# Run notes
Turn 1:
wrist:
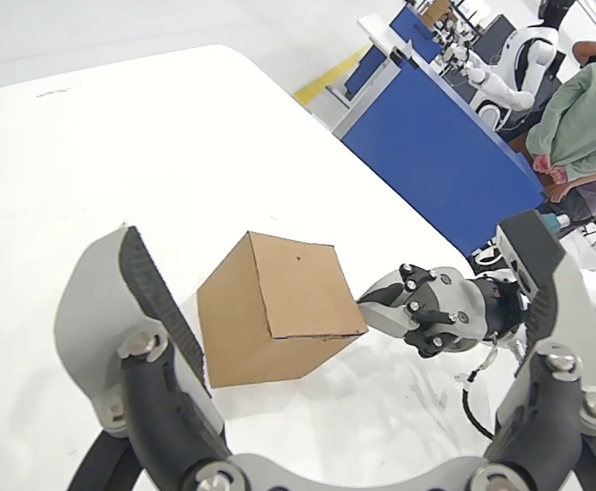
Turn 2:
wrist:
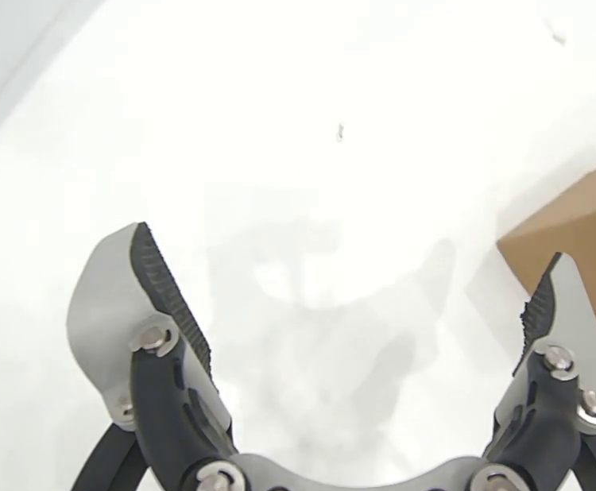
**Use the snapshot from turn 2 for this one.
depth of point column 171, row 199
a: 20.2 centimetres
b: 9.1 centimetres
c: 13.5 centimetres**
a

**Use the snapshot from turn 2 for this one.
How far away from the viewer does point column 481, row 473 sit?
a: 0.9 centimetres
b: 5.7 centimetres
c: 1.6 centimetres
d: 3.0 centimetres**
b

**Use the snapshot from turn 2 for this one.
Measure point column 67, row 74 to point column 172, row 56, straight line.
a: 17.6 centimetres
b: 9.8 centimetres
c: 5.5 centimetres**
c

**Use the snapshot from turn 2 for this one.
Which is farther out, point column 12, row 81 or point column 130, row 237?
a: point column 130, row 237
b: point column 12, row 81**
b

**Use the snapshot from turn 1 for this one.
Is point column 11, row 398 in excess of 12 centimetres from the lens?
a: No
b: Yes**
b

